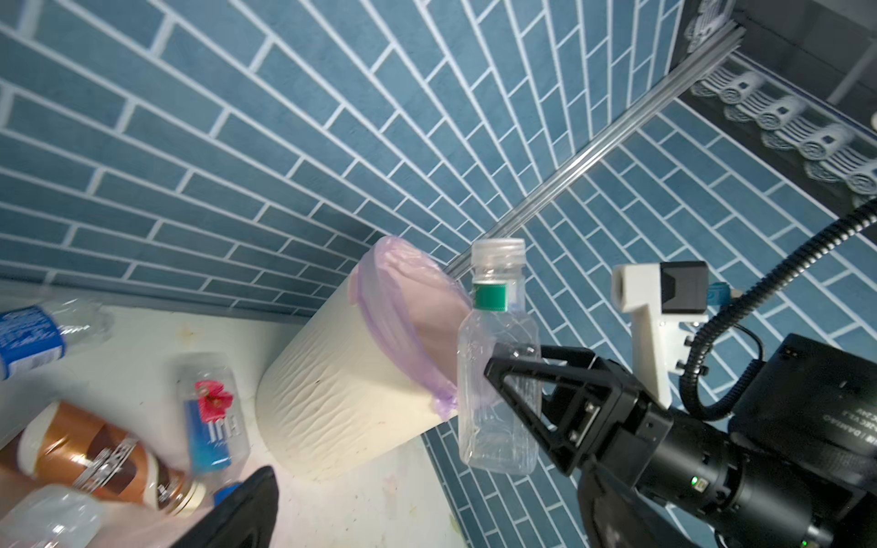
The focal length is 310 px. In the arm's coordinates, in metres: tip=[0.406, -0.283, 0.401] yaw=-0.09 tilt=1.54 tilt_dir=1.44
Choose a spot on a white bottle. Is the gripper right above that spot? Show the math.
White bottle: at (498, 329)
Spot straight below the gripper: below the image
Gap right in the image ≈ 0.061 m
Gap up in the image ≈ 0.122 m
Image right, in the arm's axes = (cos(yaw), sin(yaw)) = (cos(-0.09), sin(-0.09)) = (0.996, -0.090)
Image up, in the arm's axes = (-sin(yaw), cos(yaw)) = (0.090, 0.996)
Move = gap right × image right + gap up × image up = 0.061 × (0.996, -0.090) + 0.122 × (0.090, 0.996) = (0.072, 0.116) m
New position = tip + move = (0.406, -0.283) + (0.072, 0.116) = (0.478, -0.167) m
Length of the move = √(0.072² + 0.116²) = 0.137 m
Lined up (within 0.02 m)? 0.137 ≥ 0.02, so no
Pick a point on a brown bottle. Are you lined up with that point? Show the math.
Brown bottle: at (71, 450)
Spot straight below the gripper: below the image
Gap right in the image ≈ -0.101 m
Gap up in the image ≈ 0.121 m
Image right, in the arm's axes = (cos(yaw), sin(yaw)) = (cos(-0.09), sin(-0.09)) = (0.996, -0.090)
Image up, in the arm's axes = (-sin(yaw), cos(yaw)) = (0.090, 0.996)
Move = gap right × image right + gap up × image up = -0.101 × (0.996, -0.090) + 0.121 × (0.090, 0.996) = (-0.090, 0.130) m
New position = tip + move = (0.406, -0.283) + (-0.090, 0.130) = (0.316, -0.153) m
Length of the move = √((-0.090)² + 0.130²) = 0.158 m
Lined up (within 0.02 m)? 0.158 ≥ 0.02, so no
